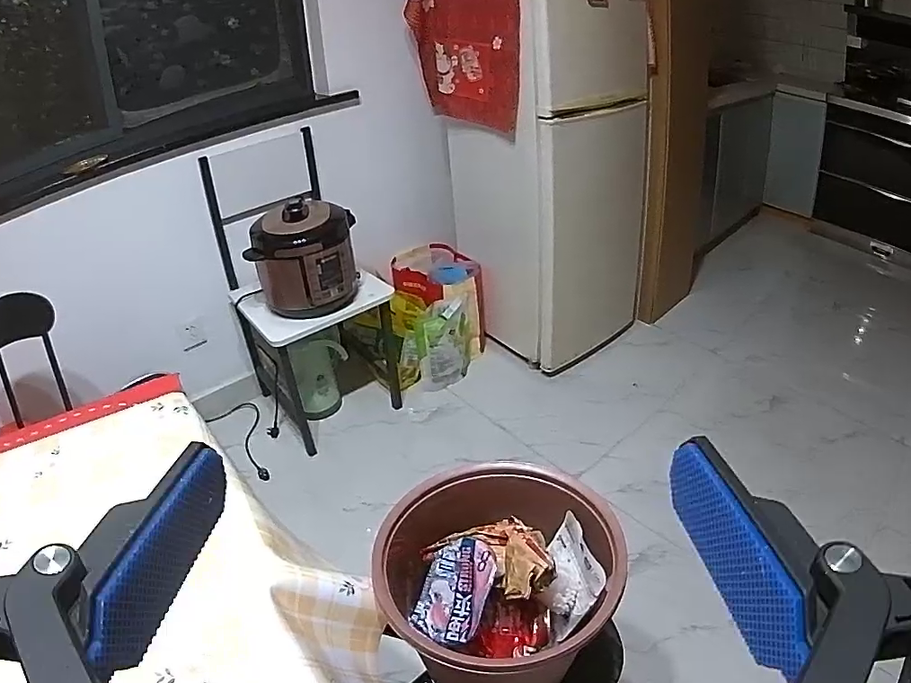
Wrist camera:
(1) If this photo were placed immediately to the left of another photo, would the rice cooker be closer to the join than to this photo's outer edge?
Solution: no
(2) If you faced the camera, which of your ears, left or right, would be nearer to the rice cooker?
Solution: right
